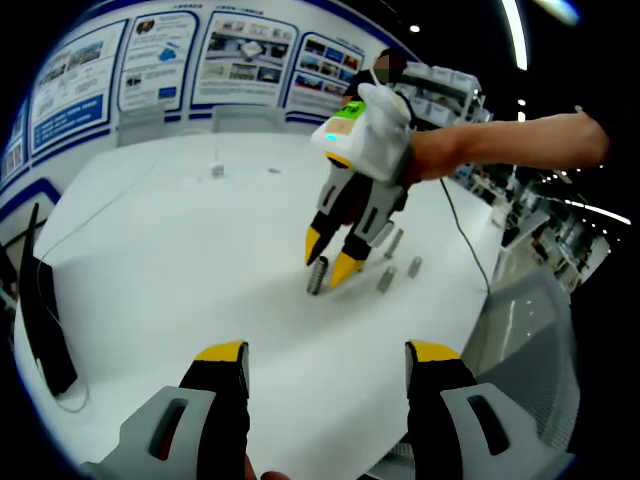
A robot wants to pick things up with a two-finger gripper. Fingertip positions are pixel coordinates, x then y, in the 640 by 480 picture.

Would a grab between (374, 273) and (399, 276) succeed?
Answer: Yes

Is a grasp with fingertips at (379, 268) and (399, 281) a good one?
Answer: Yes

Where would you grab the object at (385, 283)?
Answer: [[375, 273], [396, 285]]

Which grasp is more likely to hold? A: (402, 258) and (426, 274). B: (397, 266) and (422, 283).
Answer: A

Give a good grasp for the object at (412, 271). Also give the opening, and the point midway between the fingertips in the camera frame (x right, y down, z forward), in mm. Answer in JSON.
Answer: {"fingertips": [[405, 260], [423, 272]], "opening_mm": 40, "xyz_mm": [166, 40, 361]}

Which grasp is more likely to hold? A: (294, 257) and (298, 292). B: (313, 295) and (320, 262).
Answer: B

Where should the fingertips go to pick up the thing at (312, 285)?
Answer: [[303, 277], [329, 277]]

